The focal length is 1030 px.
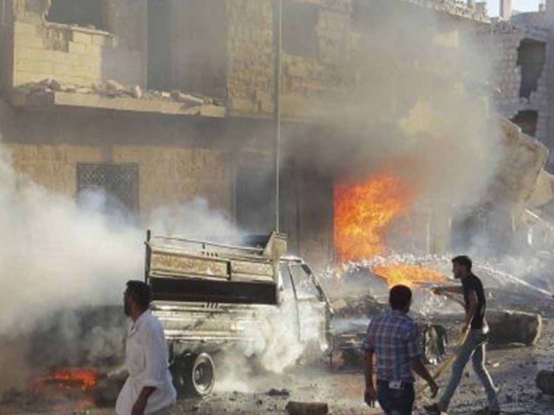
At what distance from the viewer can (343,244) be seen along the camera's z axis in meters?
26.4

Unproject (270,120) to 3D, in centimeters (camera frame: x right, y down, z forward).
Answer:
(-14, -192, 2278)

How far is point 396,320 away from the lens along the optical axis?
7.87 meters

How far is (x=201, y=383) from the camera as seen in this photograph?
40.4 feet

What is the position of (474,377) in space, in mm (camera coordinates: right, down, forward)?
(2857, 2454, 14687)

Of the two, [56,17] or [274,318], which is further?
[56,17]

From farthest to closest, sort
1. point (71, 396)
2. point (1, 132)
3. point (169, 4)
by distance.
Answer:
point (169, 4), point (1, 132), point (71, 396)

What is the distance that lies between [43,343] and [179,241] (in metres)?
2.05

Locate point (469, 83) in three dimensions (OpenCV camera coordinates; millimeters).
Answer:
(5590, -3583, 30001)

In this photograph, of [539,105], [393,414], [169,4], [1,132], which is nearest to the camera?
[393,414]

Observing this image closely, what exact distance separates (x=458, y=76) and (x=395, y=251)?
5318 mm

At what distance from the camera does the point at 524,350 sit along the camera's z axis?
17.6m

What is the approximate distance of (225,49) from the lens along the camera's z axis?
21.8 m

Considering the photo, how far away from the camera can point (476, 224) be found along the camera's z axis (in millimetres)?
31775

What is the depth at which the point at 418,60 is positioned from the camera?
2761 cm

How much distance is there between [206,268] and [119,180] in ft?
27.3

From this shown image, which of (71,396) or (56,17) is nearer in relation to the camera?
(71,396)

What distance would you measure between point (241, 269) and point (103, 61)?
28.7 ft

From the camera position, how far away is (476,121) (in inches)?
1178

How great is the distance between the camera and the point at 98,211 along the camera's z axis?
64.5 ft

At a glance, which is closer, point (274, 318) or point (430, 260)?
point (274, 318)

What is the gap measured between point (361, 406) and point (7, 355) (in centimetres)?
432

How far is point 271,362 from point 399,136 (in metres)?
14.3
